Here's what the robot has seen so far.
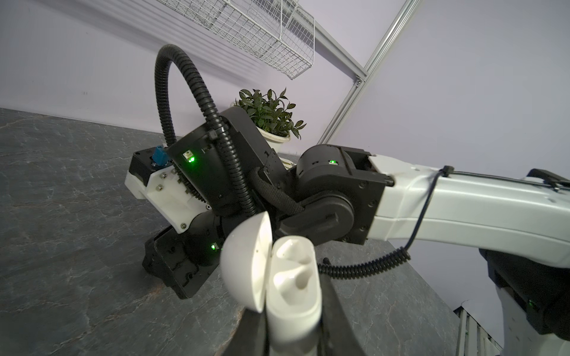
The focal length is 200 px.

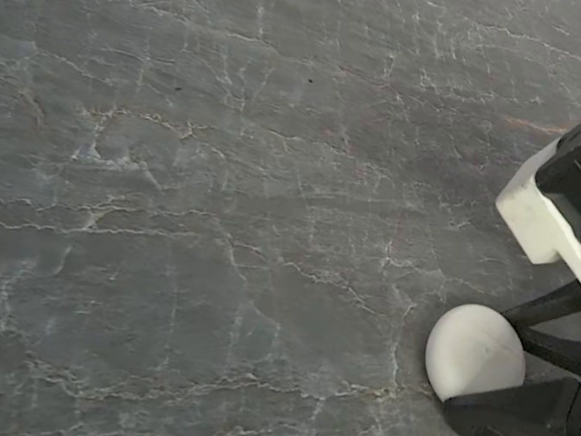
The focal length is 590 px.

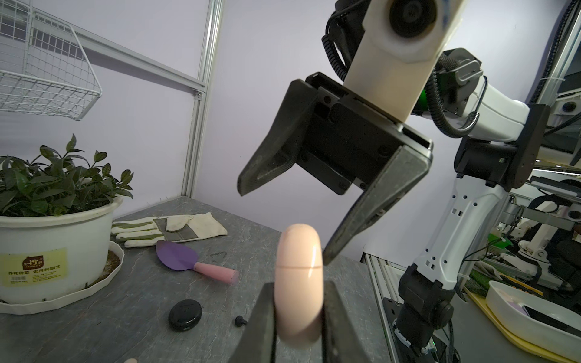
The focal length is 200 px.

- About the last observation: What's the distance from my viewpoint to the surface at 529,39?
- Approximately 569 mm.
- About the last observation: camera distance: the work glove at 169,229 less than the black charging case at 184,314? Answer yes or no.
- No.
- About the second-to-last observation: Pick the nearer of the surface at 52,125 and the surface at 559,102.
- The surface at 52,125.
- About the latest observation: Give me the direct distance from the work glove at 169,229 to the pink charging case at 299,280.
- Approximately 578 mm.
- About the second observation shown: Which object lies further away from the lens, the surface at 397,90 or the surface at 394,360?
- The surface at 397,90.
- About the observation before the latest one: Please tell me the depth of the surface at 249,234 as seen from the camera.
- Approximately 294 mm.
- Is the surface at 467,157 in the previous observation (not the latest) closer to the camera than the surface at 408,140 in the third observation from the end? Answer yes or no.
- Yes.
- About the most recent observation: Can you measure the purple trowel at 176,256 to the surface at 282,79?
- Approximately 593 mm.
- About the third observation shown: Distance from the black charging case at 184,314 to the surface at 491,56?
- Approximately 963 mm.
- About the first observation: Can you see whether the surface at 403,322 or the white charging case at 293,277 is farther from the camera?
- The surface at 403,322.
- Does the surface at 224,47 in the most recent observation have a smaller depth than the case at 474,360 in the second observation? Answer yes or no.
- No.
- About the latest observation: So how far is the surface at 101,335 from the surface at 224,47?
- Approximately 786 mm.
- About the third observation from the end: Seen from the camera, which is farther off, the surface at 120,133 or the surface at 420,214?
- The surface at 120,133.
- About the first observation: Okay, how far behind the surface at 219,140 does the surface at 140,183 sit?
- Approximately 70 mm.
